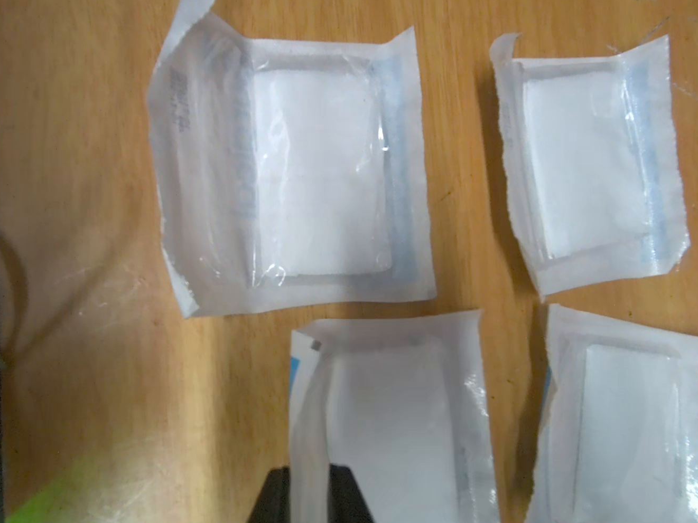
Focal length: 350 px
Q1. Can you tell how far the surface at 138,206 is from the camera?
A1. 0.12 m

Q2. So how far away from us is the surface at 103,66 in this picture?
A2. 0.12 m

Q3. Taking depth into account, what's the distance between the surface at 5,233 and the surface at 275,475?
A3. 0.12 m

Q4. Let me know whether the surface at 5,233 is farther from the camera than 0.22 m.
A4. No

Q5. For this image, determine the depth of the surface at 275,475.
A5. 0.08 m

Q6. How much farther into the scene does the surface at 579,268 lie than the surface at 332,218?
A6. 0.03 m

Q7. The surface at 334,131 closer than 0.34 m to the lens?
A7. Yes

Q8. How far from the surface at 103,66 is the surface at 334,131?
A8. 0.09 m

